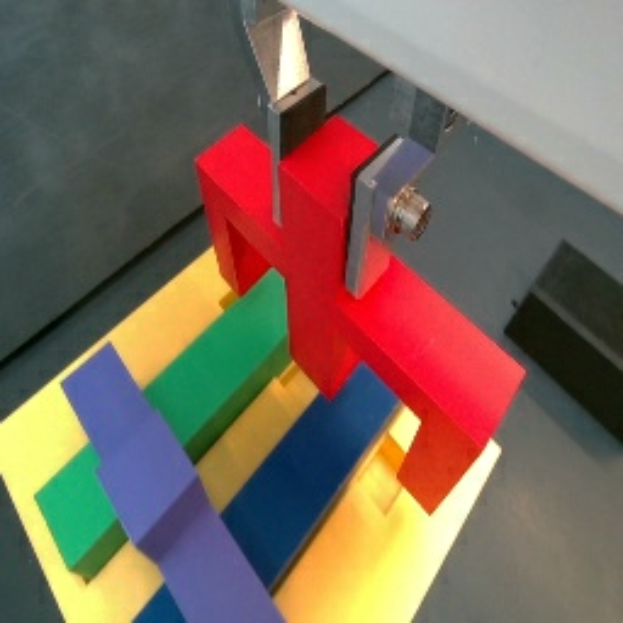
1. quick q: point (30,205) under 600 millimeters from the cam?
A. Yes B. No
A
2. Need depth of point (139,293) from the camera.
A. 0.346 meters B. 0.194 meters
A
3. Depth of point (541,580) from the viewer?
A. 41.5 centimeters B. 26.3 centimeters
B
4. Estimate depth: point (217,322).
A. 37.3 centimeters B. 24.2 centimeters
B
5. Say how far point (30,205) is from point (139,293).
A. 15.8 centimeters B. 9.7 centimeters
B
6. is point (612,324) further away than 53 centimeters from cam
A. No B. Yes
A
